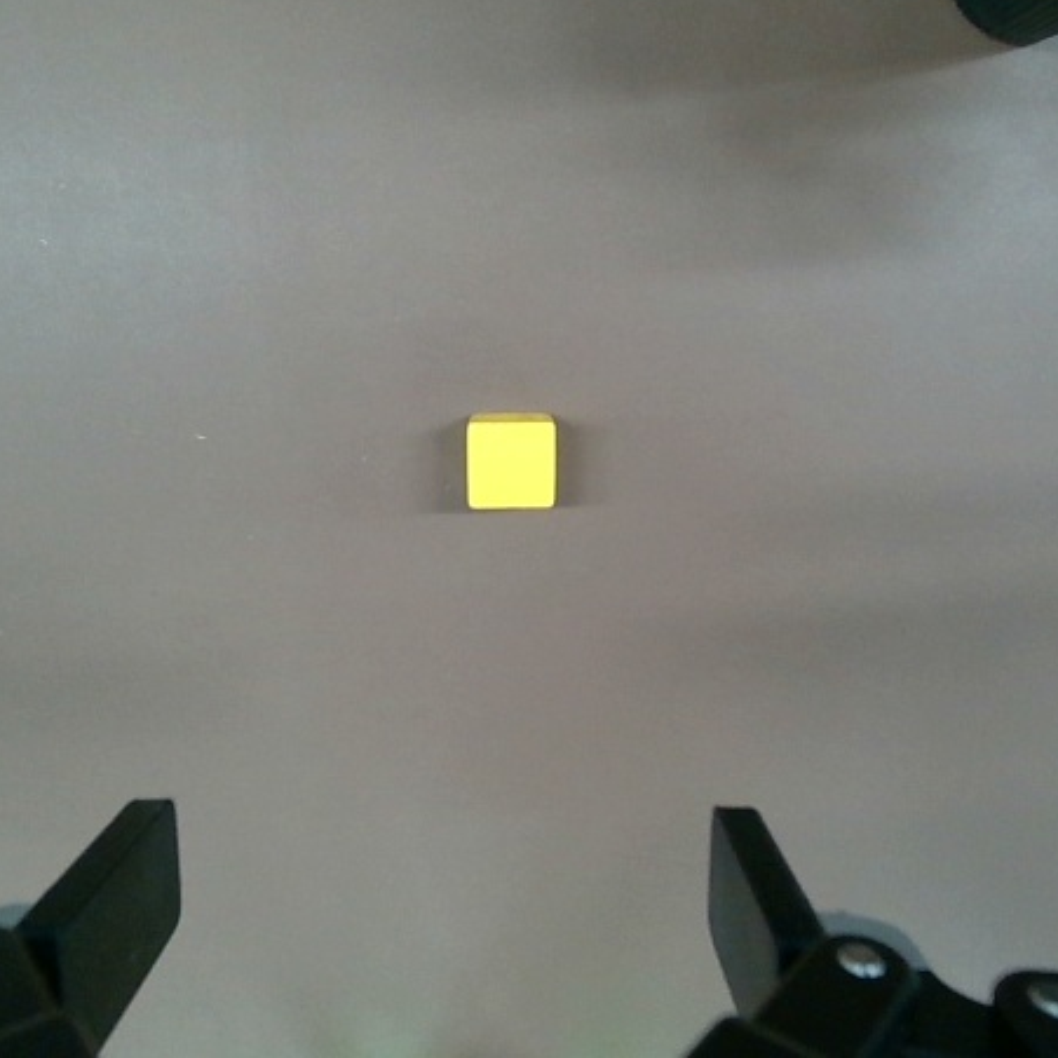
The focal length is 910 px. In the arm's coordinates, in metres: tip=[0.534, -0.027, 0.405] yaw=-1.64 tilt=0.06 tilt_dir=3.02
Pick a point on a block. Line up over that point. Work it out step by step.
Block: pixel (512, 460)
Going straight down, the gripper lands at: (489, 493)
Offset right in the picture: about 0.014 m
Offset up in the picture: about 0.018 m
Picture right, in the arm's axes = (cos(yaw), sin(yaw)) = (cos(-1.64), sin(-1.64)) = (-0.069, -0.998)
Picture up, in the arm's axes = (-sin(yaw), cos(yaw)) = (0.998, -0.069)
Move = offset right * picture right + offset up * picture up = 0.014 * (-0.069, -0.998) + 0.018 * (0.998, -0.069) = (0.017, -0.015) m
Goal = tip + move = (0.534, -0.027) + (0.017, -0.015) = (0.551, -0.042) m
Length of the move = sqrt(0.017^2 + (-0.015)^2) = 0.023 m
Already lined up (within 0.02 m)? 0.023 >= 0.02, so no
